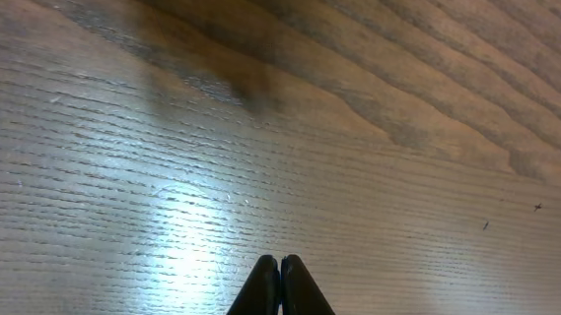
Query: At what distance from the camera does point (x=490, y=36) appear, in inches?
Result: 5.5 inches
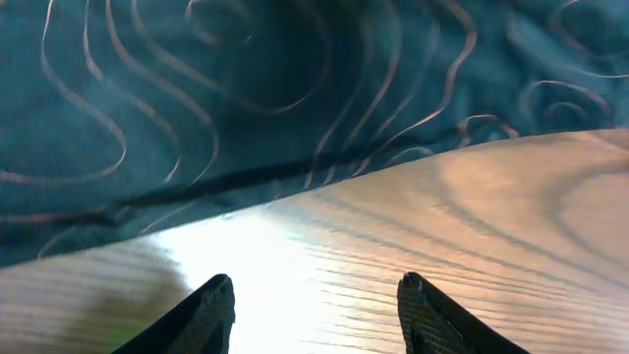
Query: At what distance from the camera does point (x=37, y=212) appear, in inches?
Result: 5.7 inches
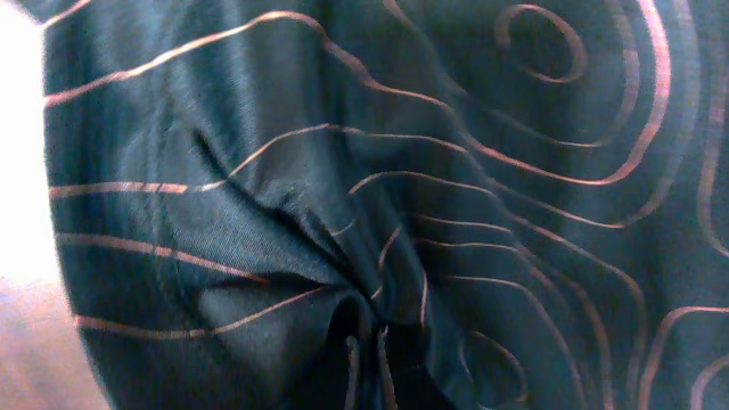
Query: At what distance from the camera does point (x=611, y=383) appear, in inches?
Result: 4.4 inches
